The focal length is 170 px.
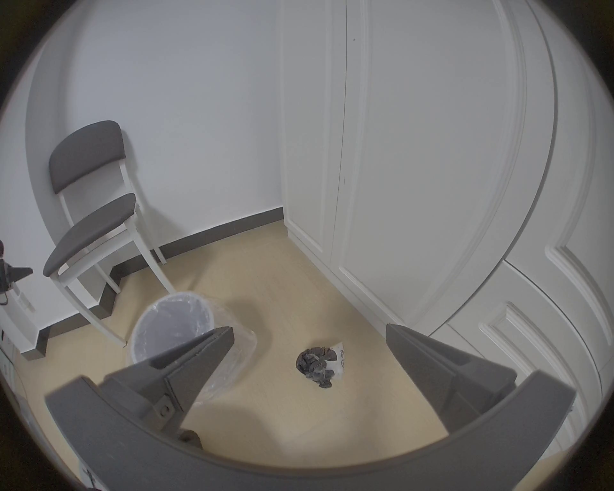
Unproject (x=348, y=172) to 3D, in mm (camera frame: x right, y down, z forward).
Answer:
(106, -189, 389)

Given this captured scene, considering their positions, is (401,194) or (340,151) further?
(340,151)

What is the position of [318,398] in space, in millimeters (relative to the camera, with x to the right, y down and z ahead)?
(33, 430, 366)

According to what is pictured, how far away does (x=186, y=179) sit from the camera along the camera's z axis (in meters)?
0.68

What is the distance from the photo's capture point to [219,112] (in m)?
0.59

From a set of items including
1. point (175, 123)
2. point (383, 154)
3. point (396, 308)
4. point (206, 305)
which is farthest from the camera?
point (175, 123)

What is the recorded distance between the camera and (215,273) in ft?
2.42

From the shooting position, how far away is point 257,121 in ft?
2.32

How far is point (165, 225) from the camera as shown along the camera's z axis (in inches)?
28.27

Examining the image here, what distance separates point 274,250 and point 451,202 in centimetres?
79.2

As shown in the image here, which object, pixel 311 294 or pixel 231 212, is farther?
pixel 231 212

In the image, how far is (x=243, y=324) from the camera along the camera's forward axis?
0.55 metres

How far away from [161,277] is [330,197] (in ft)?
2.15

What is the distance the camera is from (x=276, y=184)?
0.98 metres

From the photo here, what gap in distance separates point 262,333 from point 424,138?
67.9cm

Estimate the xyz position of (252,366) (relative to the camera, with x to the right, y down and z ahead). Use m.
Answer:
(-0.171, 0.374, 0.433)

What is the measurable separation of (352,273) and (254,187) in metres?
0.74

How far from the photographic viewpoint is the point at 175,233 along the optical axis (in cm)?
77.3

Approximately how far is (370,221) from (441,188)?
185 mm

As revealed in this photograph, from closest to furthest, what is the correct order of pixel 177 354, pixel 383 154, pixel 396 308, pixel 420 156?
pixel 177 354 < pixel 420 156 < pixel 383 154 < pixel 396 308

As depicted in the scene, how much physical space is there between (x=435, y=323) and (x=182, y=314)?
2.075 ft

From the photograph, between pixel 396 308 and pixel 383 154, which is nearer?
pixel 383 154

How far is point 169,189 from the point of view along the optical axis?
2.121 feet
